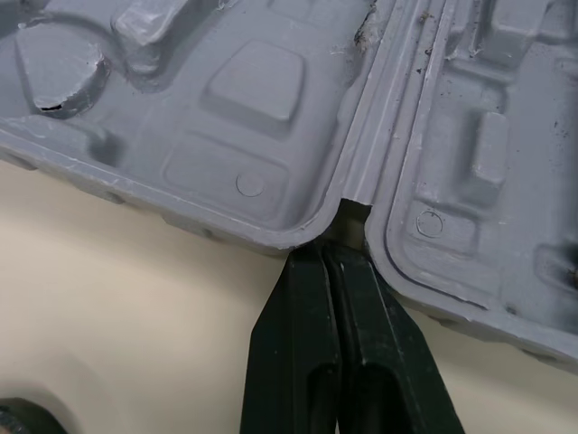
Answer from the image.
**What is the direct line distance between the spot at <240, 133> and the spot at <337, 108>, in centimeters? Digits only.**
3.1

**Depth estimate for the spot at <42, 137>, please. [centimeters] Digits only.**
8.0

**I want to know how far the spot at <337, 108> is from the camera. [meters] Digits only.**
0.111

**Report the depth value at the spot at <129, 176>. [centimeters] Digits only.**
7.7

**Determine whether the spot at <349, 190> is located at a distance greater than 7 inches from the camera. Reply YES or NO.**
NO

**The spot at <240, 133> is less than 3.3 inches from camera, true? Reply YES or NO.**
NO

